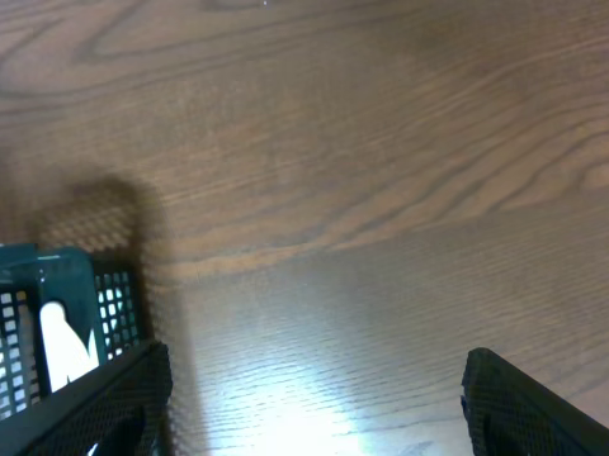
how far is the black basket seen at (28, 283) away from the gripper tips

15.5 inches.

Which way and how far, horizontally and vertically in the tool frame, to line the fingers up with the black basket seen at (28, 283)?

Left 10.6 inches; down 5.4 inches.

